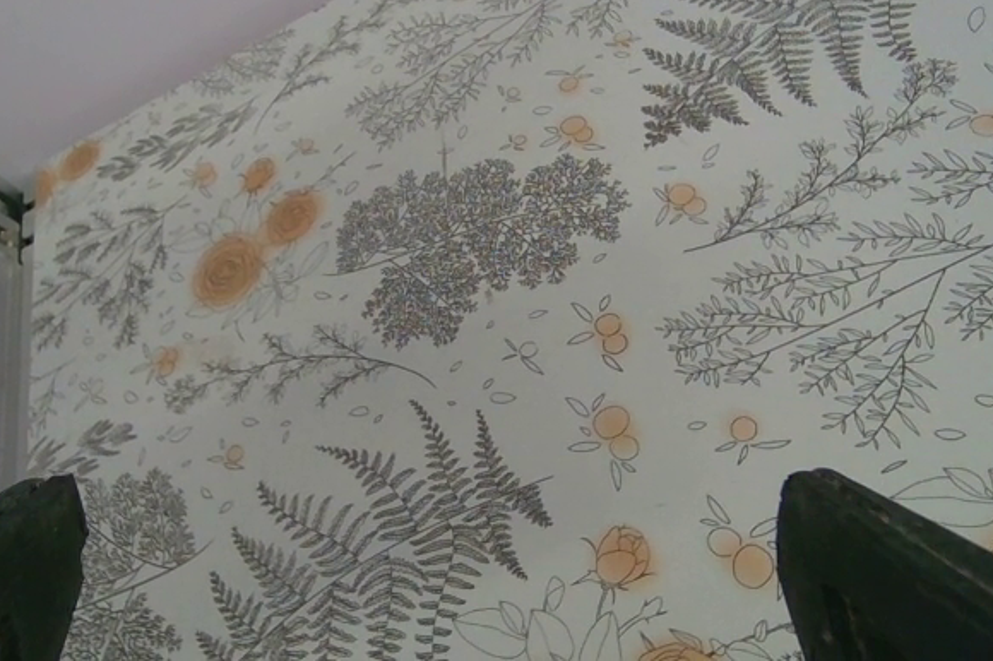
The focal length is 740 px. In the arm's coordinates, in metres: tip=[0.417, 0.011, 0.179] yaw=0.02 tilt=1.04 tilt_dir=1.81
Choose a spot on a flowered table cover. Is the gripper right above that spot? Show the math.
Flowered table cover: at (629, 228)
Spot straight below the gripper: (625, 632)
Gap right in the picture ≈ 0.023 m
Gap up in the picture ≈ 0.142 m
Picture right, in the arm's axes = (cos(yaw), sin(yaw)) = (cos(0.02), sin(0.02)) = (1.000, 0.020)
Picture up, in the arm's axes = (-sin(yaw), cos(yaw)) = (-0.020, 1.000)
Move = gap right * picture right + gap up * picture up = 0.023 * (1.000, 0.020) + 0.142 * (-0.020, 1.000) = (0.020, 0.142) m
New position = tip + move = (0.417, 0.011) + (0.020, 0.142) = (0.437, 0.153) m
Distance to move = sqrt(0.020^2 + 0.142^2) = 0.143 m
Lined up (within 0.02 m)? 0.143 >= 0.02, so no
